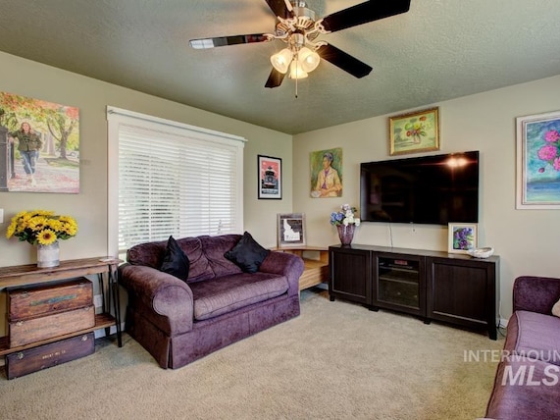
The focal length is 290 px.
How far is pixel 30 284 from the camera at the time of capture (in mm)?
2420

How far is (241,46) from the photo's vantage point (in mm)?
2238

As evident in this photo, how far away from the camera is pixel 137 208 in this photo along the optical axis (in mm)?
3167

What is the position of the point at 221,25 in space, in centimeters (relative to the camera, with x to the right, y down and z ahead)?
(-39, -125, 200)

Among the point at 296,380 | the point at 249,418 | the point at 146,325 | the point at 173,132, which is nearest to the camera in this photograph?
the point at 249,418

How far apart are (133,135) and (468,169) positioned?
357 cm

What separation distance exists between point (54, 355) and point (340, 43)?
3.26 metres

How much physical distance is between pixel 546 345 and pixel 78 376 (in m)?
3.04

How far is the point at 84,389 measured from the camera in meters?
2.05

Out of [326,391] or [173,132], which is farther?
[173,132]

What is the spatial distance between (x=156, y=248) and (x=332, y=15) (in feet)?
8.39

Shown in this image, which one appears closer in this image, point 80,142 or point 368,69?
point 368,69

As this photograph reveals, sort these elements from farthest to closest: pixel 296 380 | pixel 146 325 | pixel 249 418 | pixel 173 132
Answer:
pixel 173 132 > pixel 146 325 > pixel 296 380 > pixel 249 418

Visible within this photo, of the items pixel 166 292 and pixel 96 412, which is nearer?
pixel 96 412

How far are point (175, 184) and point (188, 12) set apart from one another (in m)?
1.98

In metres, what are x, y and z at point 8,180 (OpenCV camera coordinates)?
(-2.19, -0.24, 2.45)

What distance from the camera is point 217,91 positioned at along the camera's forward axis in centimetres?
312

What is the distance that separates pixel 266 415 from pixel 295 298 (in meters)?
1.57

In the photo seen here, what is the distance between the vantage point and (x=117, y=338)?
2772 millimetres

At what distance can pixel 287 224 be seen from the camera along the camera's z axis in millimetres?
4659

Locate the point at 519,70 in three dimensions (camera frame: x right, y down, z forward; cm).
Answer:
(215, -125, 254)

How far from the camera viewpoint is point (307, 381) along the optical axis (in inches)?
81.6

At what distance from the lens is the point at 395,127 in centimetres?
368
